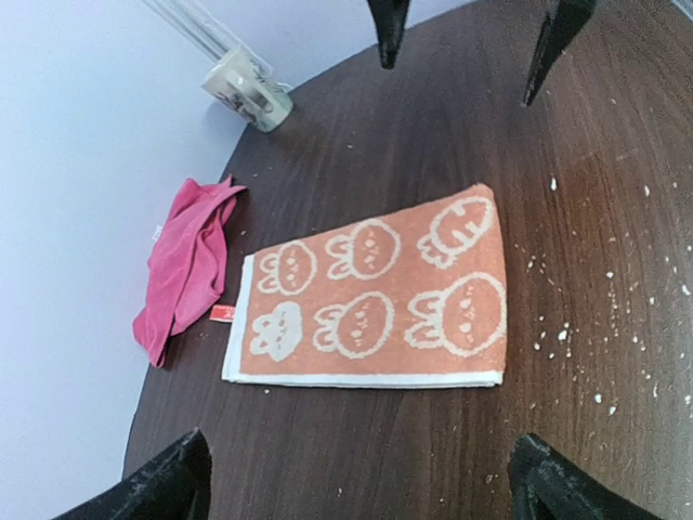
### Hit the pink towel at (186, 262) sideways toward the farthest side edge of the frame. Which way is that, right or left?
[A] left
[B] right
[B] right

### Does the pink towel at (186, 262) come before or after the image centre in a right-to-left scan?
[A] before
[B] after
[B] after

